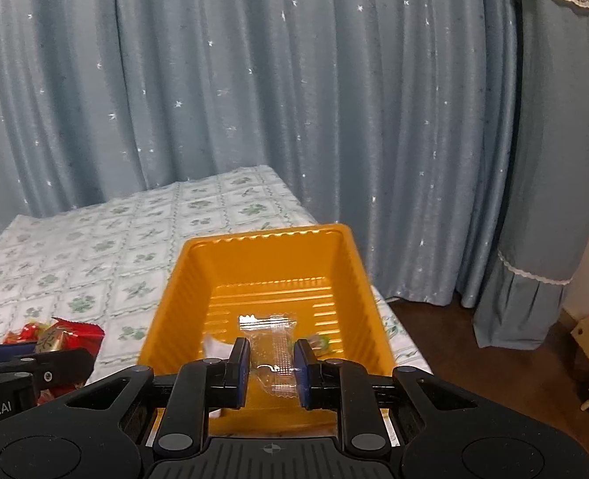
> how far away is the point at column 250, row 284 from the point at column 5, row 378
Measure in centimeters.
36.2
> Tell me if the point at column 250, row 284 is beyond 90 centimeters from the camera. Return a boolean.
False
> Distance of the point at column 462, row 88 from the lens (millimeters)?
946
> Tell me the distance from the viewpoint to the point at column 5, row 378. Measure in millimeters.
74
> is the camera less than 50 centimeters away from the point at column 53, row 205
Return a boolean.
False
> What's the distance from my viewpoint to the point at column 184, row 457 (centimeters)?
4.9
